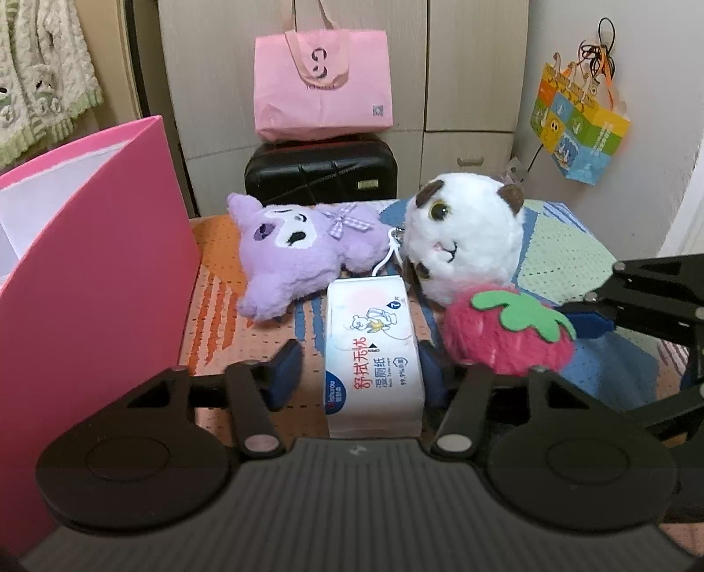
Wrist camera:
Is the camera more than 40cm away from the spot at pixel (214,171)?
yep
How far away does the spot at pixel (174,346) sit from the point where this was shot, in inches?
6.0in
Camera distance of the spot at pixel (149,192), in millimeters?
139mm
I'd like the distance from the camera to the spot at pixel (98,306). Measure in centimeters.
8.9cm
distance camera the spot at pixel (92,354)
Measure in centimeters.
8.1cm
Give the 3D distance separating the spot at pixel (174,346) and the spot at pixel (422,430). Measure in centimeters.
13.1cm
